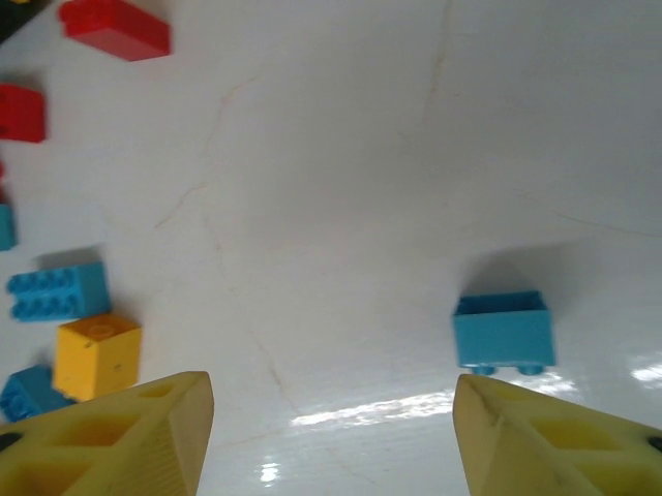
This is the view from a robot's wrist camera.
Centring the blue brick at 28,397 horizontally in the photo means moving it to the right.
The side of the image the red lego at 22,103 must move toward to reach the blue lego at 502,330 is the right.
the blue brick at 28,397 is the destination; in depth from the camera, the blue lego at 502,330 goes farther
Camera depth of the red lego at 22,103 relative to the blue lego at 502,330: farther.
Vertical direction in the photo, the blue lego at 502,330 to the red lego at 22,103: up.
Sliding the red lego at 22,103 over to the blue brick at 28,397 would move it in the image in this vertical direction: down.
